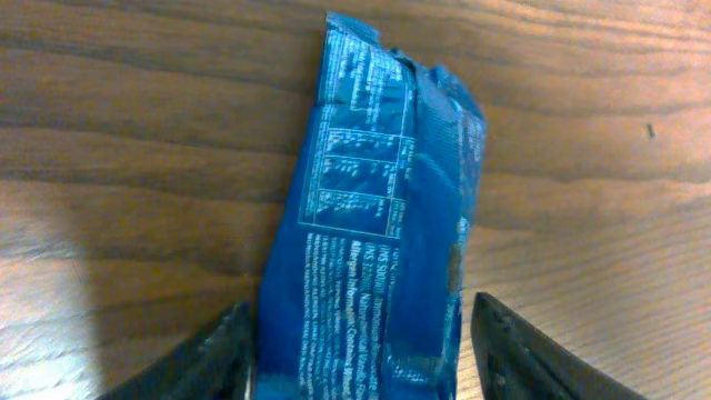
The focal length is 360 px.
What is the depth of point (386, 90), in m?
0.084
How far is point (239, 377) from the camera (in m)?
0.087
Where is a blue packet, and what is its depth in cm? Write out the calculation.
Pixel: (359, 329)
Opposite edges: (285, 205), (469, 226)
Apparent size = √((469 − 285)² + (226 − 205)²) = 185 px
True size ≈ 4.3 cm
Distance from the camera = focal length × true size / apparent size = 360 × 4.3 / 185 = 8.4 cm
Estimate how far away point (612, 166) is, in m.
0.157
